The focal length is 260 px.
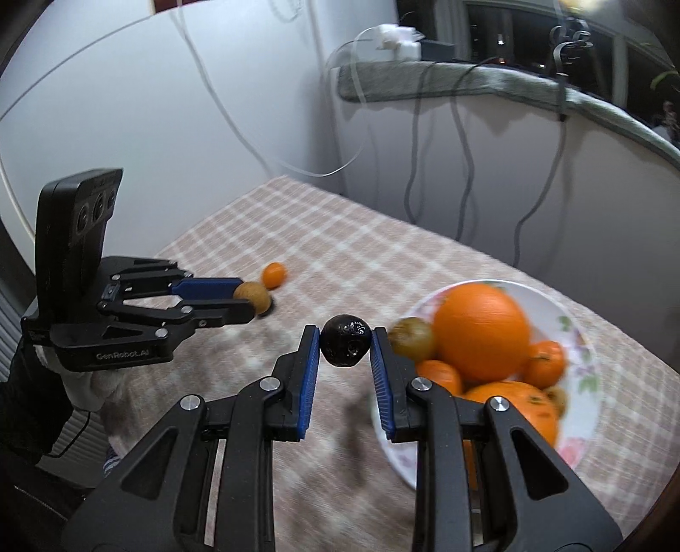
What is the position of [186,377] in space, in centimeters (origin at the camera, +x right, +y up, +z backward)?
(-14.9, -10.5, -20.3)

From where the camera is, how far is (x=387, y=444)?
0.412ft

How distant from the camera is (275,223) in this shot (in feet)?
1.193

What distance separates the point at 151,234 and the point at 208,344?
26.3cm

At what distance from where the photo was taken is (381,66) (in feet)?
1.167

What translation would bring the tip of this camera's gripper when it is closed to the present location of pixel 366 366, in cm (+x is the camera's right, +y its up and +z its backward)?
(1.8, -4.3, -7.0)

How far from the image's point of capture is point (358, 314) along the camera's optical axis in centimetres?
23.7

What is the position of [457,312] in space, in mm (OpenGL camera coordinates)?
(70, -27, -148)

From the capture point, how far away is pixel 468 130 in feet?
1.114

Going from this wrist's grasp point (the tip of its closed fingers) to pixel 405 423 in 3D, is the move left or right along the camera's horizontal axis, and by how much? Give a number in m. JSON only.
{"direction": "right", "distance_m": 0.017}

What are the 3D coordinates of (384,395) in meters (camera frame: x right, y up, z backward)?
(0.014, -0.042, -0.077)

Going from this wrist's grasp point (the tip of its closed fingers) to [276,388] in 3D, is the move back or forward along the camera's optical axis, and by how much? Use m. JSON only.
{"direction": "back", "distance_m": 0.054}

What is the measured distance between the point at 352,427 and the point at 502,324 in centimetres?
12.4

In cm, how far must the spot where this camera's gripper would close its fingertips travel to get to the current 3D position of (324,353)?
1.5

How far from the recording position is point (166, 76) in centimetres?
24.9

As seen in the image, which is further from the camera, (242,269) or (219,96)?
(219,96)

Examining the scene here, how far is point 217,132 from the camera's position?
367mm

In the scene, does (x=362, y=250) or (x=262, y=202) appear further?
(x=262, y=202)

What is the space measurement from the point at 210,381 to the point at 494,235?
48.3 centimetres

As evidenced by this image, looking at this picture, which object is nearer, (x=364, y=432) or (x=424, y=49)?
(x=364, y=432)

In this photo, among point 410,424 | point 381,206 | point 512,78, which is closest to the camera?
point 410,424

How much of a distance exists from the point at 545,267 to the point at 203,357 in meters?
0.525

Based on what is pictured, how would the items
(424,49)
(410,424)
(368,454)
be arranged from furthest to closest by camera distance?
(424,49) → (368,454) → (410,424)

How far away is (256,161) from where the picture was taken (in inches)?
17.76

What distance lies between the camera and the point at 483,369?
0.439 feet

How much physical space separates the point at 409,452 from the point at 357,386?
0.072 metres

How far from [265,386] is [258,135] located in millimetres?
472
